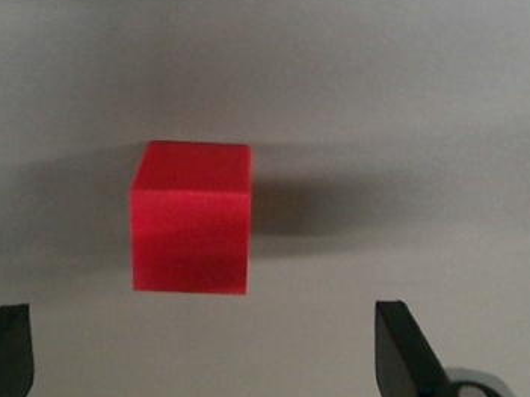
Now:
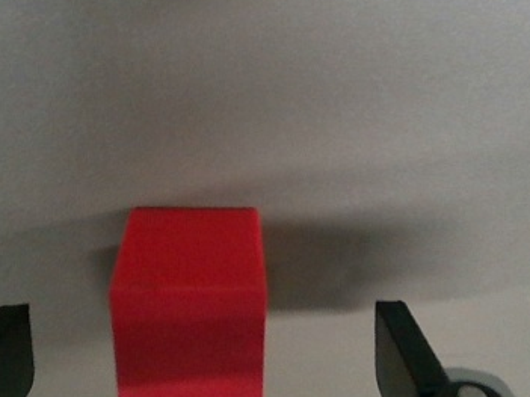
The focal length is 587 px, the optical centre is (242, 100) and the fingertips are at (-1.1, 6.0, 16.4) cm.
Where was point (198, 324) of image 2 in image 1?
[198, 221]
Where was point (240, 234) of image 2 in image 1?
[235, 161]
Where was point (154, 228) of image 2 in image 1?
[166, 154]
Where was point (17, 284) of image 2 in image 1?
[50, 204]
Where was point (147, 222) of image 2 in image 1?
[160, 150]
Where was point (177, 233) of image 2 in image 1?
[184, 158]
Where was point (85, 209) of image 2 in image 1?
[109, 142]
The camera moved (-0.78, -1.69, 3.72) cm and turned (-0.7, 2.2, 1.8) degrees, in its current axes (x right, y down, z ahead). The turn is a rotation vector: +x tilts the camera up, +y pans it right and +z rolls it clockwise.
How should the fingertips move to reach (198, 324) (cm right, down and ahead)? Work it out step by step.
Match in image 1: (198, 221)
Lens distortion: small
Without the rotation = (198, 221) rotated by (0.7, -2.2, -1.8) degrees = (179, 216)
Shift in y = 216 − 324 = -108 px
Pixels from centre = 216 − 100 = 116 px
Depth = (focal length × move down − pixels from centre × move ahead) ÷ shift = (587 × (-1.69) − 116 × 3.72) ÷ (-108) = (-992.03 − 431.52) ÷ (-108) = -1423.55 ÷ (-108) = 13.2 cm
Right of the camera = (x − centre x) × depth ÷ focal length = (198 − 242) × 13.2 ÷ 587 = -1.0 cm
Down from the camera = (y − centre y) × depth ÷ focal length = (324 − 100) × 13.2 ÷ 587 = 5.0 cm
From the fingertips = (right, down, depth) − fingertips = (-1.0, 5.0, 13.2) − (-1.1, 6.0, 16.4) = (0.1, -1.0, -3.2) cm
If I closed now, would that point be between the fingertips? maybe
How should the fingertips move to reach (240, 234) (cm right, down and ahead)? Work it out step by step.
Match in image 1: (235, 161)
Lens distortion: small
Without the rotation = (235, 161) rotated by (0.7, -2.2, -1.8) degrees = (214, 154)
Shift in y = 154 − 234 = -80 px
Pixels from centre = 154 − 100 = 54 px
Depth = (focal length × move down − pixels from centre × move ahead) ÷ shift = (587 × (-1.69) − 54 × 3.72) ÷ (-80) = (-992.03 − 200.88) ÷ (-80) = -1192.91 ÷ (-80) = 14.9 cm
Right of the camera = (x − centre x) × depth ÷ focal length = (240 − 242) × 14.9 ÷ 587 = -0.1 cm
Down from the camera = (y − centre y) × depth ÷ focal length = (234 − 100) × 14.9 ÷ 587 = 3.4 cm
From the fingertips = (right, down, depth) − fingertips = (-0.1, 3.4, 14.9) − (-1.1, 6.0, 16.4) = (1.0, -2.6, -1.5) cm
If I closed now, would that point be between the fingertips? no
